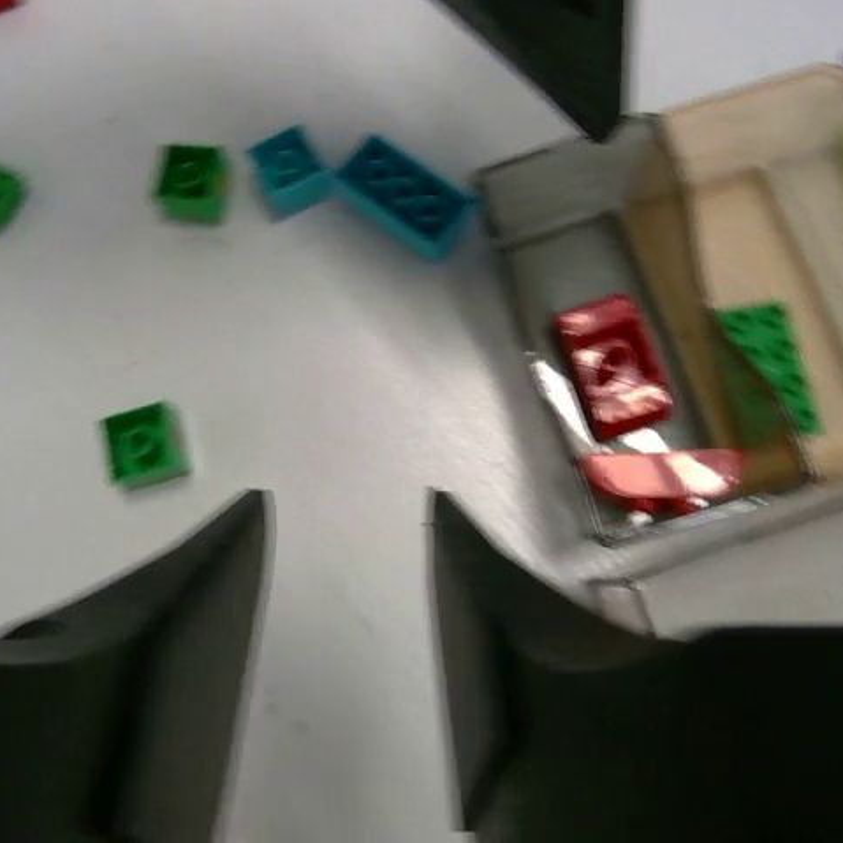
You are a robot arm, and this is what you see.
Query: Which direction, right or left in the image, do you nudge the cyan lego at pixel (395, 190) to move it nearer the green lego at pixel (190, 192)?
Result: left
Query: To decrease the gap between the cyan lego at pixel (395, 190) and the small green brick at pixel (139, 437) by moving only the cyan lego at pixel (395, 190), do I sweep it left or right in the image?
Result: left
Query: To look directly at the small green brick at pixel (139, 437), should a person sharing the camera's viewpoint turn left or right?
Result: left
